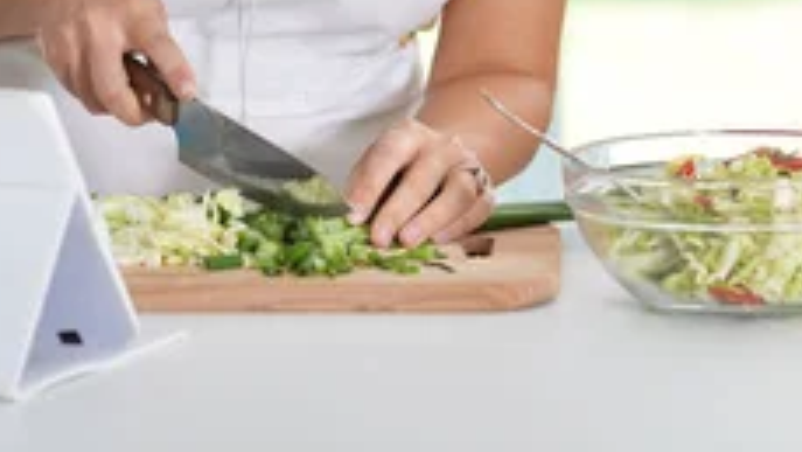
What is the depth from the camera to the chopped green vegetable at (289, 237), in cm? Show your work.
Edge pixels: (106, 230), (440, 247)
Real size across the line of sight ≈ 18.3 cm
Size in the image = √((440 - 106)² + (247 - 230)²) = 334 px
Focal length ≈ 5620 px
Distance = focal length · real size / size in the image = 5620 · 18.3 / 334 = 307.9 cm
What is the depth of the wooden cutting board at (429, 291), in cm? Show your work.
Edge pixels: (138, 310), (562, 263)
Real size across the line of sight ≈ 22.8 cm
Size in the image = √((562 - 138)² + (310 - 263)²) = 427 px
Distance = focal length · real size / size in the image = 5620 · 22.8 / 427 = 300.1 cm
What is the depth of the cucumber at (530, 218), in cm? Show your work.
Edge pixels: (479, 228), (572, 215)
Real size across the line of sight ≈ 5.3 cm
Size in the image = √((572 - 479)² + (228 - 215)²) = 94 px
Distance = focal length · real size / size in the image = 5620 · 5.3 / 94 = 316.9 cm
